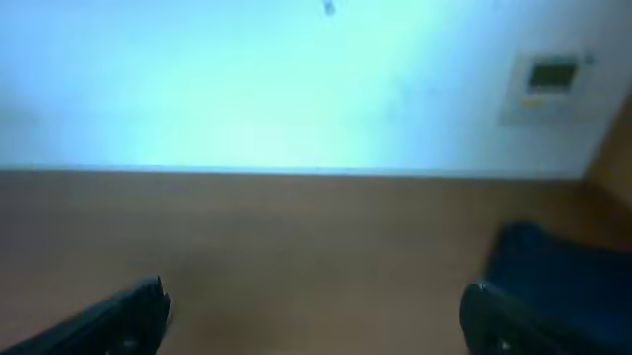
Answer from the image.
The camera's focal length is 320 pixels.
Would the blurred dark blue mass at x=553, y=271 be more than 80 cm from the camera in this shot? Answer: no
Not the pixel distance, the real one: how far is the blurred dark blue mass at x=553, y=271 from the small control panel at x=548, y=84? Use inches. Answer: About 14.3 in.
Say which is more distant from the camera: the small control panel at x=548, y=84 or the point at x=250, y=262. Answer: The small control panel at x=548, y=84 is more distant.
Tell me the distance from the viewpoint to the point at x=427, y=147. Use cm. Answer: Approximately 68.9 cm.
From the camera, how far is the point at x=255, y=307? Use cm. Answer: Close to 42.5 cm.
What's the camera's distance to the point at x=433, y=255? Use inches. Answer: I'd estimate 19.5 in.
